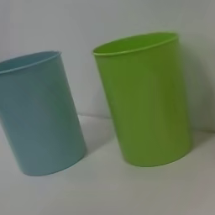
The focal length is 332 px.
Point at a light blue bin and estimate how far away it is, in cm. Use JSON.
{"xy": [34, 111], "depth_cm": 60.3}
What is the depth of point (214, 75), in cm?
60.9
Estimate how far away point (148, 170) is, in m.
0.611
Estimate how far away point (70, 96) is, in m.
0.672
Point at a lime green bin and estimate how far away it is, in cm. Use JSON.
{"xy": [145, 98], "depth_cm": 54.6}
